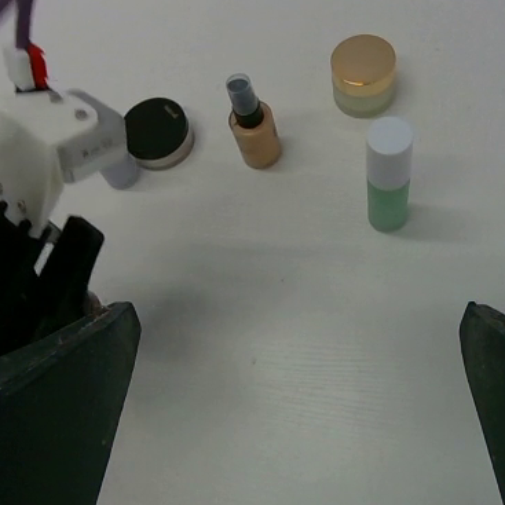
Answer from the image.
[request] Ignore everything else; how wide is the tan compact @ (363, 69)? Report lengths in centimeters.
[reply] 5 cm
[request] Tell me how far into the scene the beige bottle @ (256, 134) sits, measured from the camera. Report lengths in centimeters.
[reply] 44 cm
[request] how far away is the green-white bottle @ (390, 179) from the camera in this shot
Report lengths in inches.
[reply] 14 in
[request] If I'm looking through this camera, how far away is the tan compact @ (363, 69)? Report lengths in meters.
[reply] 0.45 m
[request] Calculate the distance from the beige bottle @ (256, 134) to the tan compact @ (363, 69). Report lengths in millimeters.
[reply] 107 mm
